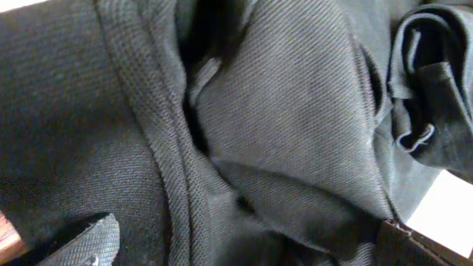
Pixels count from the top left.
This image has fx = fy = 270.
In the tool frame, the black garment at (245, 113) is offset from the fingertips by 0.0 in to the left, 1.5 in up and 0.5 in forward.
